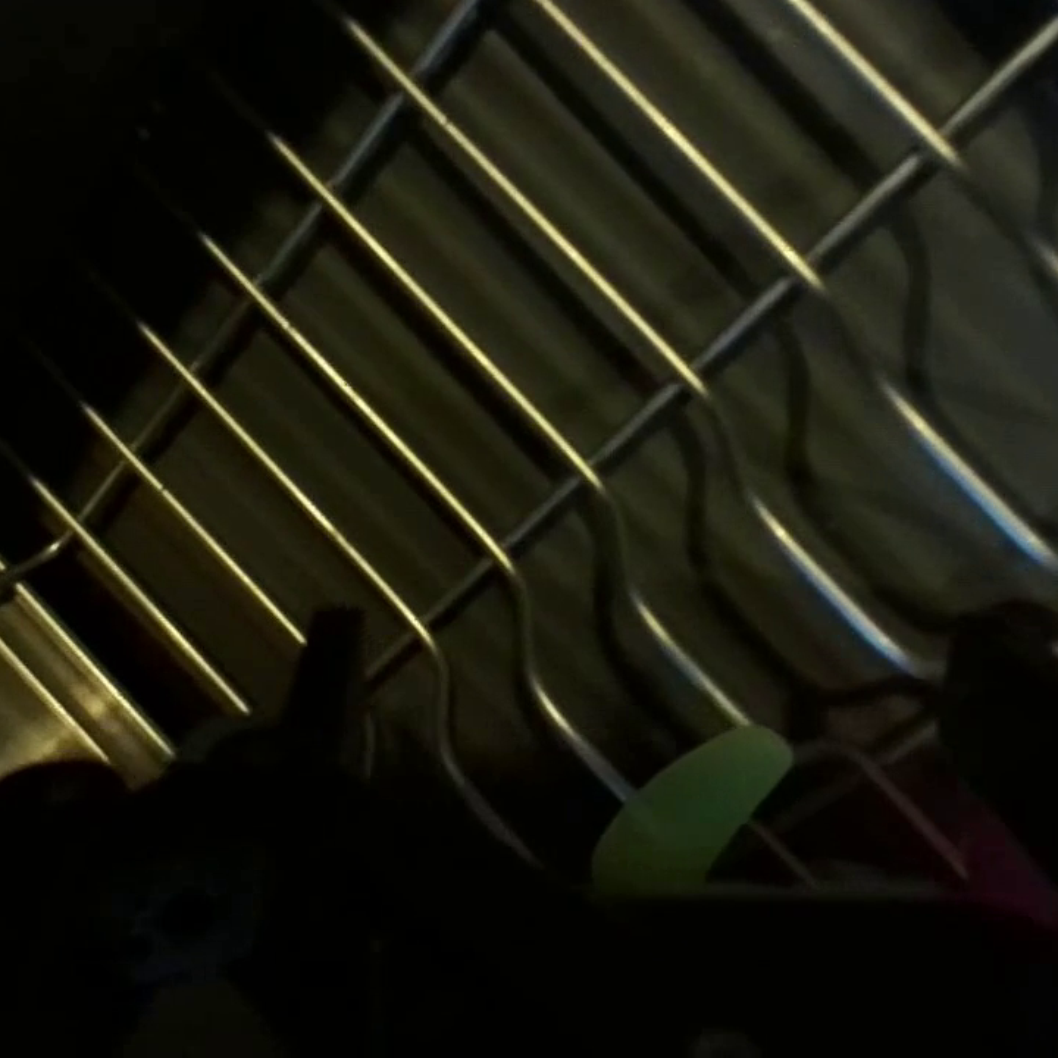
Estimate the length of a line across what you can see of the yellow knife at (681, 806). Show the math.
Actual size ≈ 2.0 cm
Endpoints: (648, 782), (729, 842)
Size in the image = √((729 − 648)² + (842 − 782)²) = 101 px
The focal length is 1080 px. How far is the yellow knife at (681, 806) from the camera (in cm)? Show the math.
Depth = focal length × actual size ÷ size in the image = 1080 × 2.0 ÷ 101 = 21.4 cm
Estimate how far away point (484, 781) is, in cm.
29.6
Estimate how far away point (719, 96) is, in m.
0.220
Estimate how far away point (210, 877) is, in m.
0.114
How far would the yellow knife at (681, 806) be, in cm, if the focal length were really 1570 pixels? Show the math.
Depth = focal length × actual size ÷ size in the image = 1570 × 2.0 ÷ 101 = 31.1 cm
